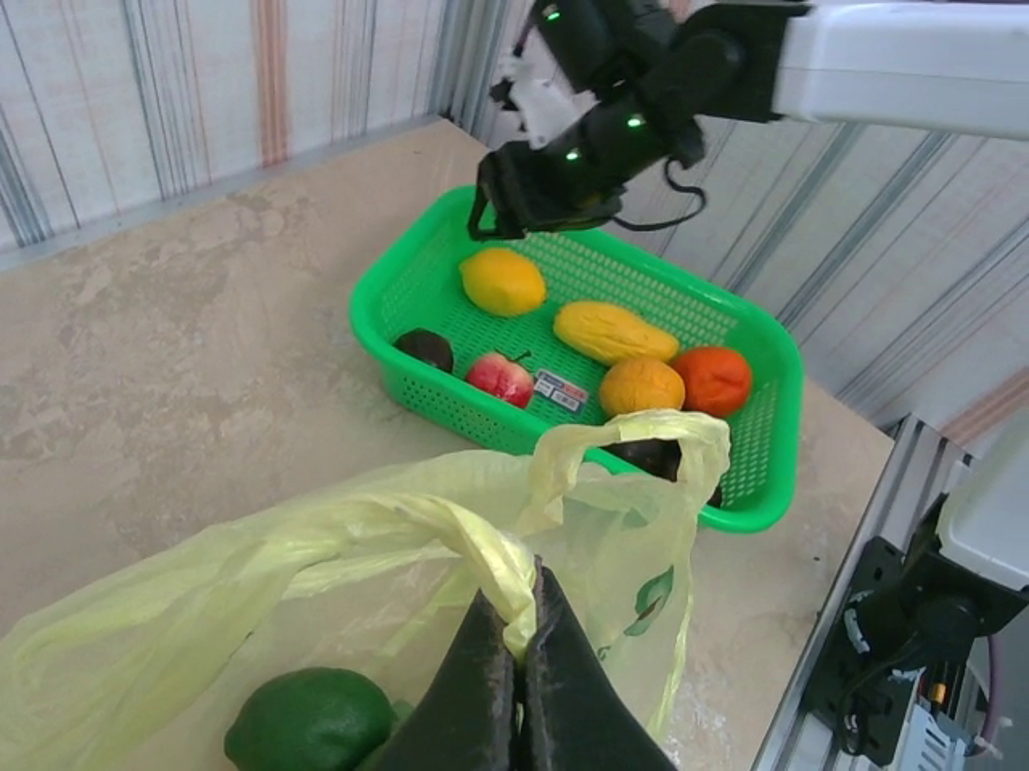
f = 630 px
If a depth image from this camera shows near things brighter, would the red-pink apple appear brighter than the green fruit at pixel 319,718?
No.
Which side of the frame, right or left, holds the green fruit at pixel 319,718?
Left.
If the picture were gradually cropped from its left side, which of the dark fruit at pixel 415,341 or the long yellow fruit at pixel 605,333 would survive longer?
The long yellow fruit.
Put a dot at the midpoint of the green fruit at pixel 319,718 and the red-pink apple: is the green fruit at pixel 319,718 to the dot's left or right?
Left.
